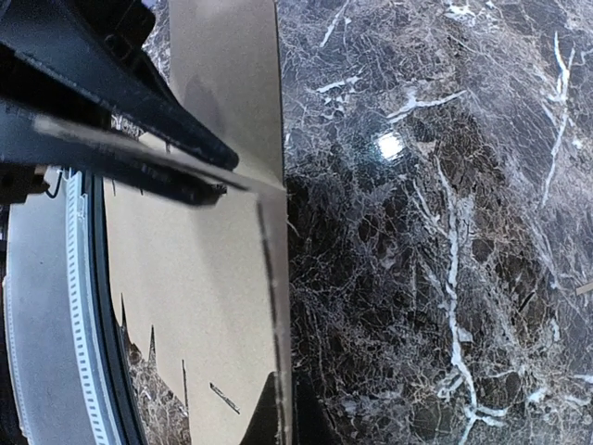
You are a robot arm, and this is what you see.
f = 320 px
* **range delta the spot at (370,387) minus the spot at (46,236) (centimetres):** -25.4
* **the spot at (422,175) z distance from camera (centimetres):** 21.6
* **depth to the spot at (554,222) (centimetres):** 16.7
